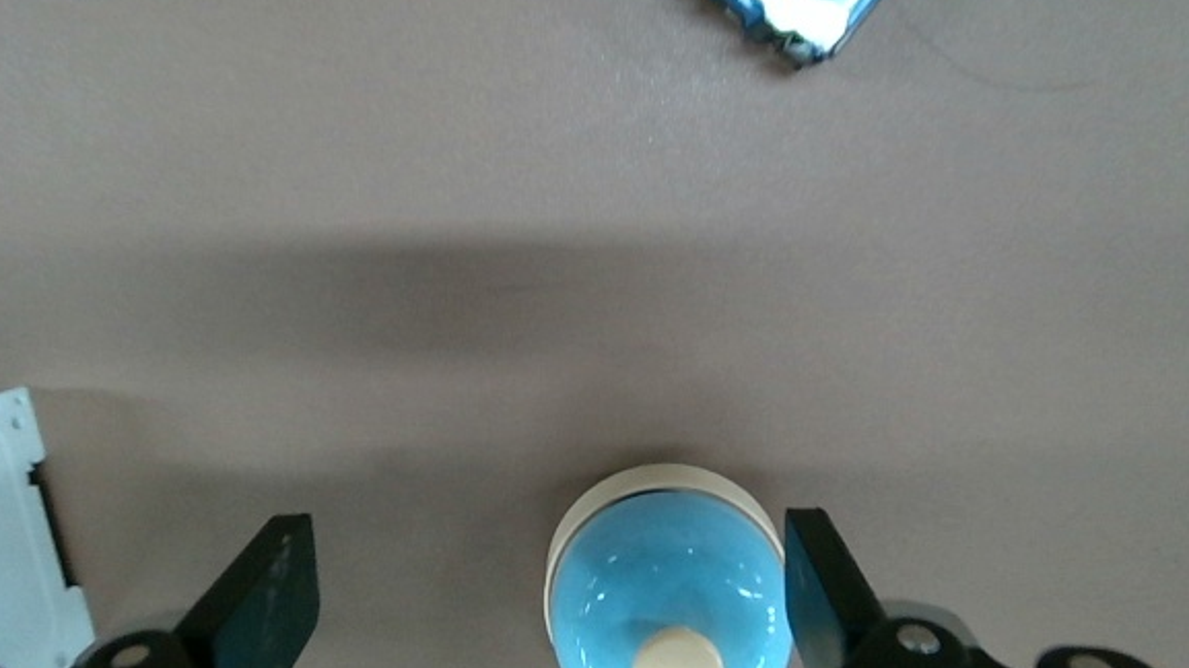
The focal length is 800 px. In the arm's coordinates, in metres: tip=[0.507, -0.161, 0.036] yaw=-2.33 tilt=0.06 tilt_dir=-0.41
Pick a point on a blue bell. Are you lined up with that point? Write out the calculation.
Blue bell: pixel (664, 615)
Spot straight below the gripper: (562, 454)
Gap right in the picture ≈ 0.023 m
Gap up in the picture ≈ -0.025 m
Picture right, in the arm's axes = (cos(yaw), sin(yaw)) = (cos(-2.33), sin(-2.33)) = (-0.688, -0.725)
Picture up, in the arm's axes = (-sin(yaw), cos(yaw)) = (0.725, -0.688)
Move = gap right × picture right + gap up × picture up = 0.023 × (-0.688, -0.725) + (-0.025) × (0.725, -0.688) = (-0.034, 0.001) m
New position = tip + move = (0.507, -0.161) + (-0.034, 0.001) = (0.473, -0.160) m
Distance to move = √((-0.034)² + 0.001²) = 0.034 m
Lined up (within 0.02 m)? 0.034 ≥ 0.02, so no
